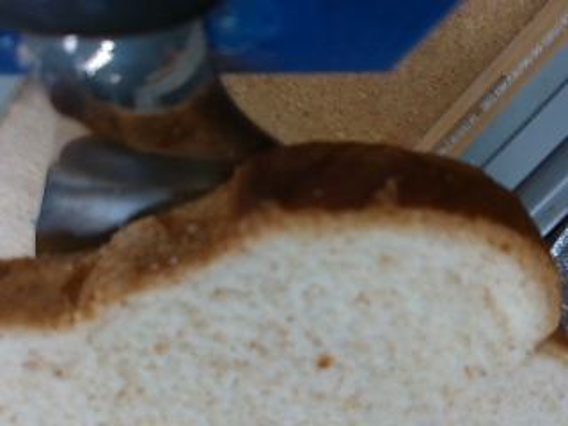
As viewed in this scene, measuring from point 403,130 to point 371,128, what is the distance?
1.5 cm

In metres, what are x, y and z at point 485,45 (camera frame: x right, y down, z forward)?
(0.085, -0.073, 0.240)

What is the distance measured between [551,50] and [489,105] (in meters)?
0.03

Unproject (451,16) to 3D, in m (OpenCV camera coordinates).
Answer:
(0.068, -0.083, 0.233)

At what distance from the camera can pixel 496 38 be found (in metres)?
0.24

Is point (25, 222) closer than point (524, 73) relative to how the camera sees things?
No

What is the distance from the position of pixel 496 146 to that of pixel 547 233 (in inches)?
1.34

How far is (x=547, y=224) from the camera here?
7.25 inches

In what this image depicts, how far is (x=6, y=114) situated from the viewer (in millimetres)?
233

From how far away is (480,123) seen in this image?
0.19 meters

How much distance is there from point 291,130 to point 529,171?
4.16 inches

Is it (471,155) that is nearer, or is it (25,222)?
(471,155)

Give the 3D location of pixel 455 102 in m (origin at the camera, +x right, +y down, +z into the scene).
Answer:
(0.075, -0.050, 0.251)

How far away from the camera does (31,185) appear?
0.25 metres

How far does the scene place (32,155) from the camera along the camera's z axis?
24.2 centimetres

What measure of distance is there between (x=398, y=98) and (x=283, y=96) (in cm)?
5.3

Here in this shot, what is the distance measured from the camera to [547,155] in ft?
0.61

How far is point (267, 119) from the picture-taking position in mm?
248

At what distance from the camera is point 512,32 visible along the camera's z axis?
9.40 inches

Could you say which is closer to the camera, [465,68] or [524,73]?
[524,73]
